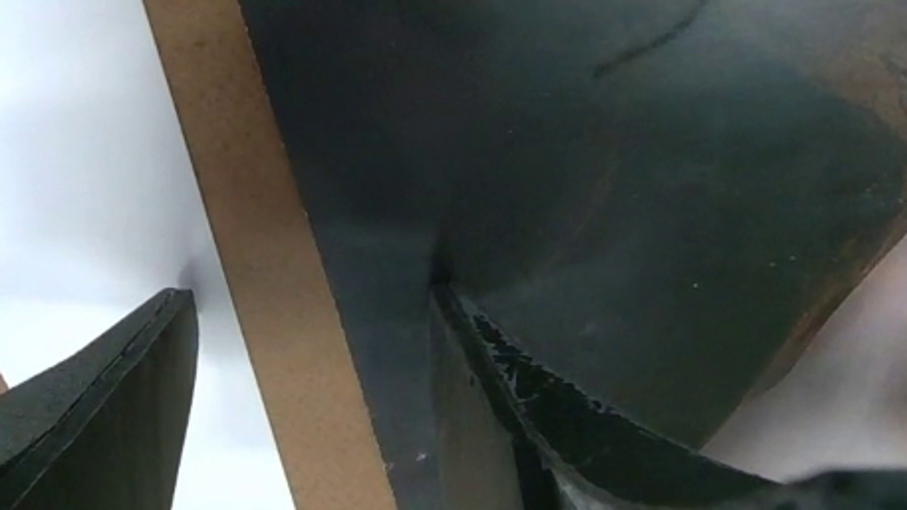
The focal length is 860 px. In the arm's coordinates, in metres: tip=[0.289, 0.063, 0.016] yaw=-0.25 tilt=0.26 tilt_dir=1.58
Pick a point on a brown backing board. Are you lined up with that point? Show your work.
Brown backing board: at (260, 227)
Where the gripper would land: (315, 289)
Error right in the image ≈ -0.009 m
Error up in the image ≈ 0.014 m
Image right, in the arm's axes = (cos(yaw), sin(yaw)) = (cos(-0.25), sin(-0.25)) = (0.969, -0.247)
Image up, in the arm's axes = (-sin(yaw), cos(yaw)) = (0.247, 0.969)
Move = error right * image right + error up * image up = -0.009 * (0.969, -0.247) + 0.014 * (0.247, 0.969) = (-0.005, 0.016) m
Target = tip + move = (0.289, 0.063) + (-0.005, 0.016) = (0.284, 0.079) m
Distance to move = sqrt((-0.005)^2 + 0.016^2) = 0.017 m
Lined up (within 0.02 m)? 0.017 < 0.02, so yes
